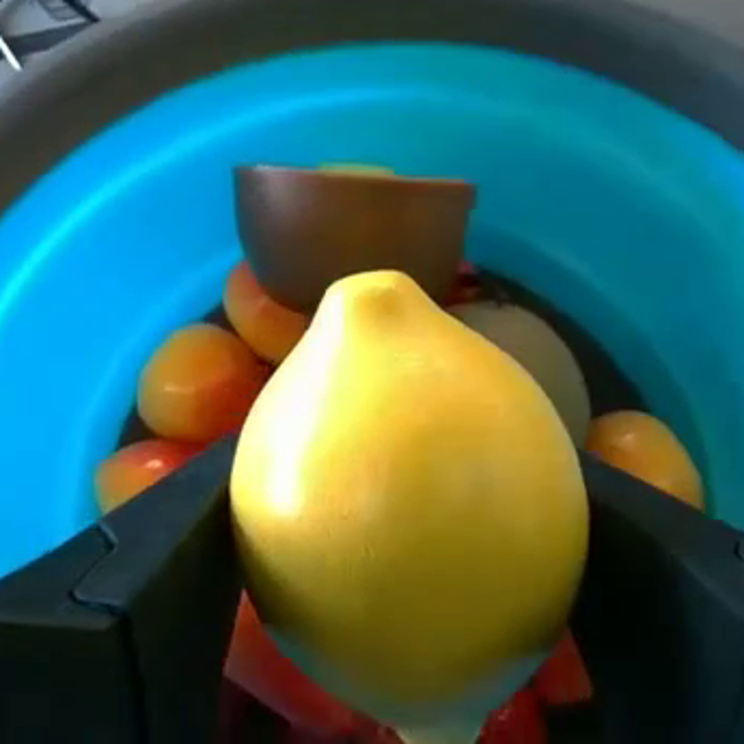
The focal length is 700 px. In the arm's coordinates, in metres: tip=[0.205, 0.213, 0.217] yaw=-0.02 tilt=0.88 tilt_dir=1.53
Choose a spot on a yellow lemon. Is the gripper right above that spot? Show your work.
Yellow lemon: at (406, 505)
Going straight down, the gripper lands at: (394, 482)
Error right in the image ≈ -0.004 m
Error up in the image ≈ -0.018 m
Image right, in the arm's axes = (cos(yaw), sin(yaw)) = (cos(-0.02), sin(-0.02)) = (1.000, -0.020)
Image up, in the arm's axes = (-sin(yaw), cos(yaw)) = (0.020, 1.000)
Move = error right × image right + error up × image up = -0.004 × (1.000, -0.020) + (-0.018) × (0.020, 1.000) = (-0.004, -0.018) m
Target = tip + move = (0.205, 0.213) + (-0.004, -0.018) = (0.201, 0.195) m
Distance to move = √((-0.004)² + (-0.018)²) = 0.018 m
Lined up (within 0.02 m)? 0.018 < 0.02, so yes
